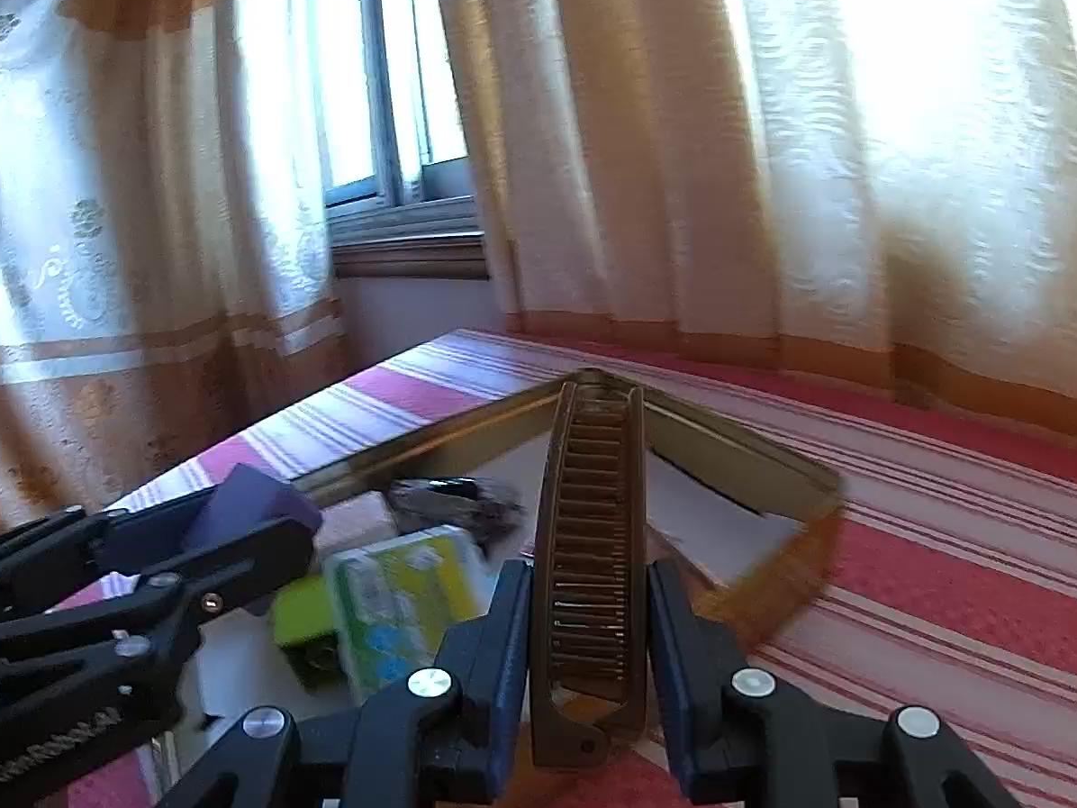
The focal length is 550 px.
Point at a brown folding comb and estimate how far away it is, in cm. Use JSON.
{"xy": [590, 587], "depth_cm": 11.3}
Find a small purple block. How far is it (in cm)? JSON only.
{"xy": [250, 498], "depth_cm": 14.3}
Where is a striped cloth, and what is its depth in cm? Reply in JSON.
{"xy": [1000, 603], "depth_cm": 20.0}
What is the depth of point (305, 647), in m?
0.186
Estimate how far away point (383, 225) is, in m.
0.833
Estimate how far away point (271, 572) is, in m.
0.129
